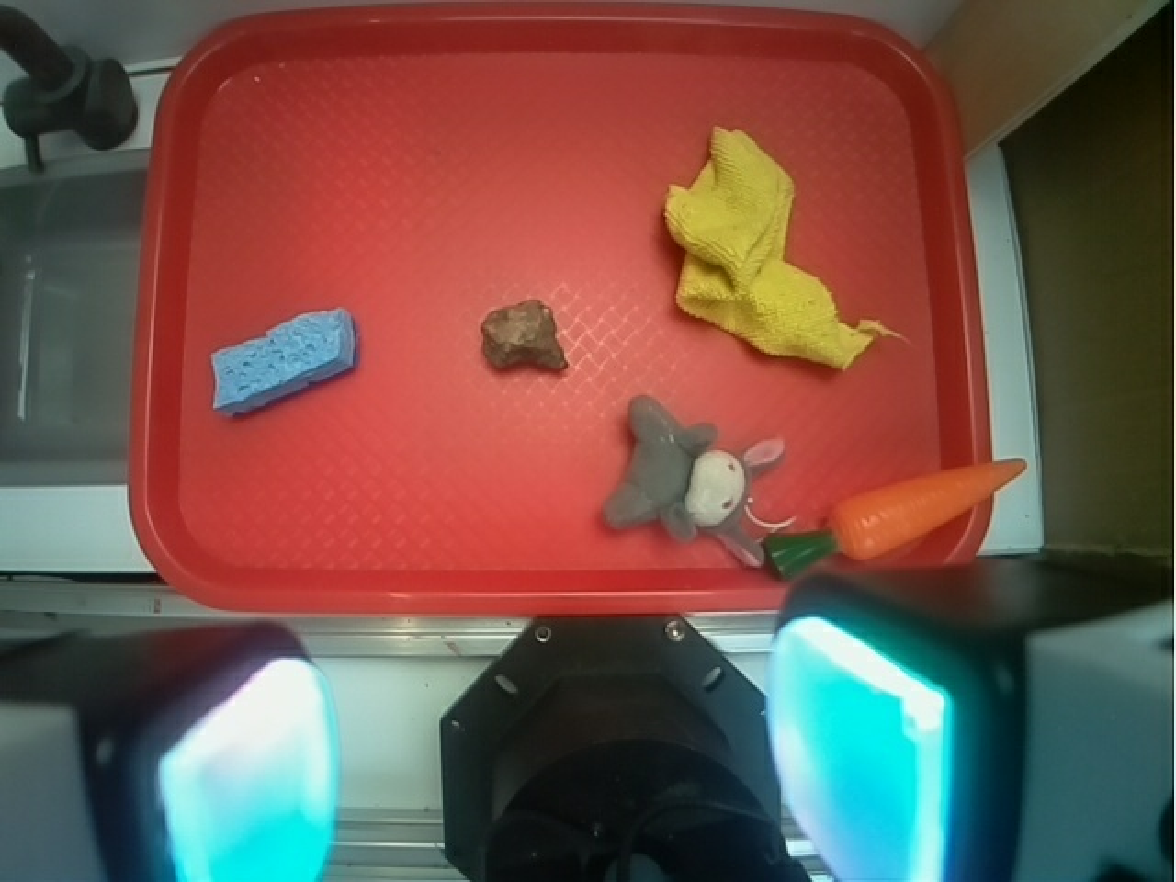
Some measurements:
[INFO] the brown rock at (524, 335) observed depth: 0.266 m.
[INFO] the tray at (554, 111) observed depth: 0.305 m.
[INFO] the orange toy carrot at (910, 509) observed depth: 0.272 m.
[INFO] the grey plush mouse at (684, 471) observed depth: 0.263 m.
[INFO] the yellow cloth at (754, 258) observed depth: 0.264 m.
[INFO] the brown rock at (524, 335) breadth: 0.034 m.
